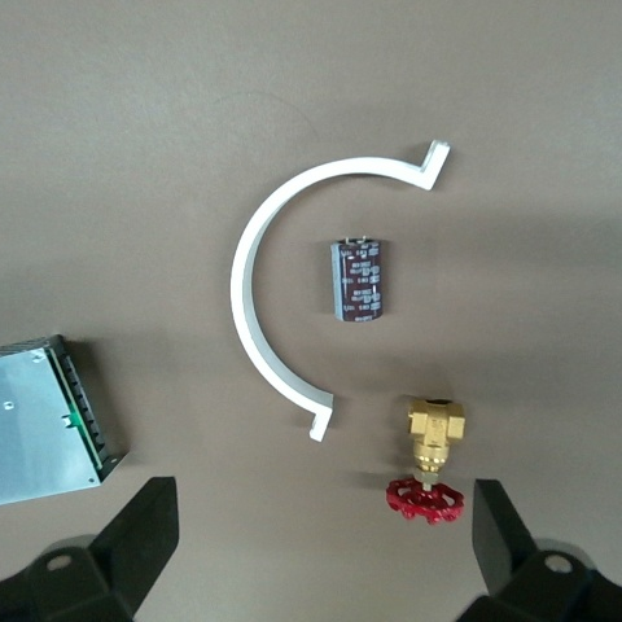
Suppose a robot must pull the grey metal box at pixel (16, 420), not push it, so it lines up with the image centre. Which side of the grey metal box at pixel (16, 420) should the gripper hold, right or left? Right
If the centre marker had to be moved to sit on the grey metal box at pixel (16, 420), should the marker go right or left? Left
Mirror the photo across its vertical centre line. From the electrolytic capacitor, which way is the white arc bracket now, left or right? Right
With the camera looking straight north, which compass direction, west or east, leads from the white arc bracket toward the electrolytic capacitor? East
